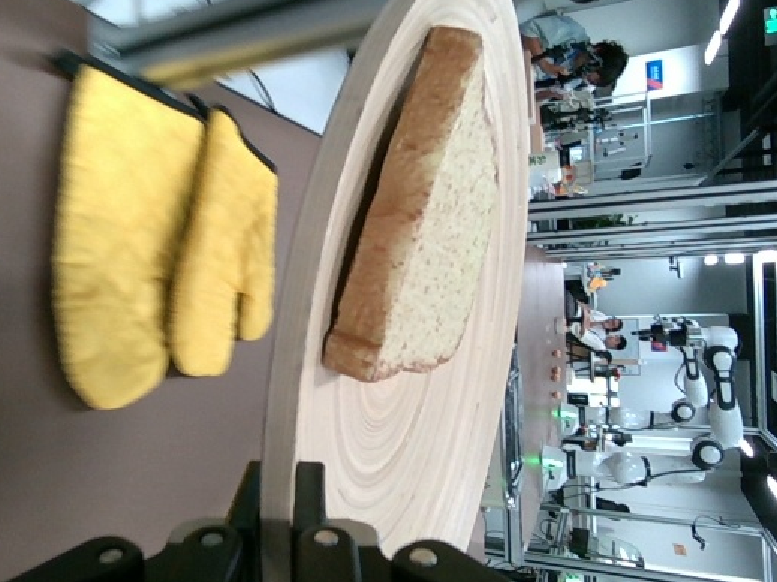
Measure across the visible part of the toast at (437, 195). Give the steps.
Real size ≈ 10.8 cm
Endpoints: (376, 381), (481, 66)
Apparent size = √((481 - 376)² + (381 - 66)²) = 332 px
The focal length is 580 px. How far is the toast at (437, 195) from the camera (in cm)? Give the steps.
Distance from the camera = focal length · real size / apparent size = 580 · 10.8 / 332 = 18.9 cm
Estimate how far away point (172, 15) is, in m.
0.394
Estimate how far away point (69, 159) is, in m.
0.367
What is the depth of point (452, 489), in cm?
32.9
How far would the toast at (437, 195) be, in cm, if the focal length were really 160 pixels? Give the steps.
Distance from the camera = focal length · real size / apparent size = 160 · 10.8 / 332 = 5.2 cm
